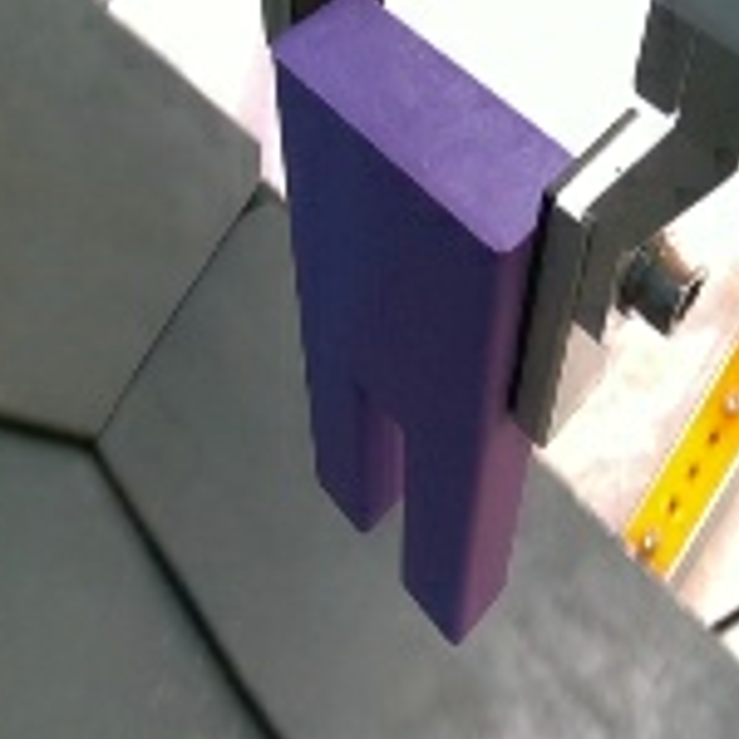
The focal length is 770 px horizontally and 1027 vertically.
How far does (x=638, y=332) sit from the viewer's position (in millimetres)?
523

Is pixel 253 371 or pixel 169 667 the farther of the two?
pixel 253 371

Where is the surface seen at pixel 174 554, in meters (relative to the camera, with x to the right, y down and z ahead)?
(-0.103, 0.074, 0.407)

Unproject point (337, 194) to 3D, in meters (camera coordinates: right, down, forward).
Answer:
(-0.005, -0.022, 0.134)

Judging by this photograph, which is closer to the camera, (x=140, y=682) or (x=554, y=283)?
(x=554, y=283)

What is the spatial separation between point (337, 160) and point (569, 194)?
4.2 centimetres

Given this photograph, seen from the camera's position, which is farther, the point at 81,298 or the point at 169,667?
the point at 81,298

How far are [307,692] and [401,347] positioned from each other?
0.844ft

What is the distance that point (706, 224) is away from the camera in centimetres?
51.0

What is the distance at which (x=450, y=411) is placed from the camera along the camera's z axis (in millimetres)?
134

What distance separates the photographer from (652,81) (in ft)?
0.329

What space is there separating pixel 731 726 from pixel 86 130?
42.8cm

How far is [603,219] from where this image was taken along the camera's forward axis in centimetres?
10.3

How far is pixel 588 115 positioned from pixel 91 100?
0.346m

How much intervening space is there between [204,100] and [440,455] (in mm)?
463

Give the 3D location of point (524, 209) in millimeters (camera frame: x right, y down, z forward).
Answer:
(22, -17, 111)

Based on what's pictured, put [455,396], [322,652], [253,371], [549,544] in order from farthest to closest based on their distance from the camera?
[253,371]
[549,544]
[322,652]
[455,396]

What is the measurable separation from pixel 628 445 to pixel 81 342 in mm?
353

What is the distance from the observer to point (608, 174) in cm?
10.5

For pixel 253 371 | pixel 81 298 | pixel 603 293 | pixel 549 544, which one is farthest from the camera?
pixel 253 371

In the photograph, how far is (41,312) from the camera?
0.426m

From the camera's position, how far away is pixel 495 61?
62.5 centimetres

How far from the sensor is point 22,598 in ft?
1.050
